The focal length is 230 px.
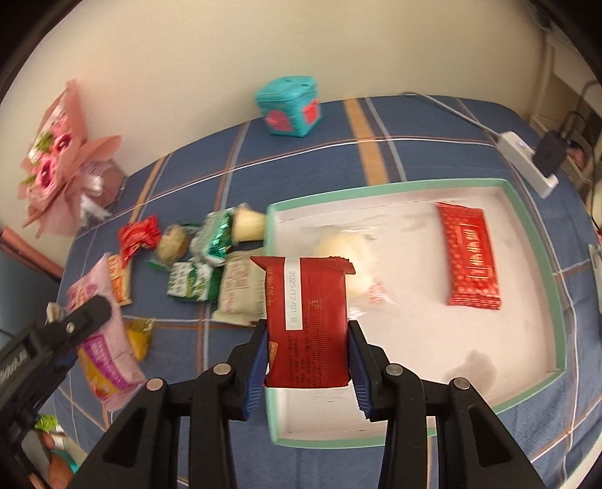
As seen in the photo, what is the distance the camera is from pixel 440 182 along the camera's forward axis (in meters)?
0.21

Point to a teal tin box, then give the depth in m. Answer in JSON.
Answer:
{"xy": [289, 107], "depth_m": 0.271}

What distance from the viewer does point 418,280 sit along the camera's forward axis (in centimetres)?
19.8

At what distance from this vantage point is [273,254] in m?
0.22

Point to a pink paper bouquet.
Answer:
(60,158)

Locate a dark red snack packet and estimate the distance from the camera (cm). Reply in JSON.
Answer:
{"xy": [307, 320], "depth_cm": 10.8}

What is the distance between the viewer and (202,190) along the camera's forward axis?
0.32 metres

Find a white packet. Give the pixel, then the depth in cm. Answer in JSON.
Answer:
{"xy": [240, 293], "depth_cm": 21.8}

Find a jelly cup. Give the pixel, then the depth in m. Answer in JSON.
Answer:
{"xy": [248, 223], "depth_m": 0.237}

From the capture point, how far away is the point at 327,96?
0.35 meters

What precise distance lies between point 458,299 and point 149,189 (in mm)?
542

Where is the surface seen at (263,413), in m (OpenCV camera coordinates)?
(-0.039, 0.138, 0.181)

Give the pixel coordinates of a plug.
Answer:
[527,161]

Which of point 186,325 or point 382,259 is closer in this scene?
point 382,259

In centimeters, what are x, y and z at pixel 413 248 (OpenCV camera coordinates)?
(10.8, -1.6, 21.1)

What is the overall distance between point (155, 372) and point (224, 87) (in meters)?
0.48

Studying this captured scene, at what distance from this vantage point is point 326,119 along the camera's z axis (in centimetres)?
33.2

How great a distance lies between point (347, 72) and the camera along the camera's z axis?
30.5 cm

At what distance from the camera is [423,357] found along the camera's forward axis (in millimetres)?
170

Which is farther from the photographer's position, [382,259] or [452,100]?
[452,100]

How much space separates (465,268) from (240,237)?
0.754ft

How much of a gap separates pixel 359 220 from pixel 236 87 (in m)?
0.35

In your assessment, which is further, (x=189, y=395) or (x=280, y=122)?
(x=280, y=122)
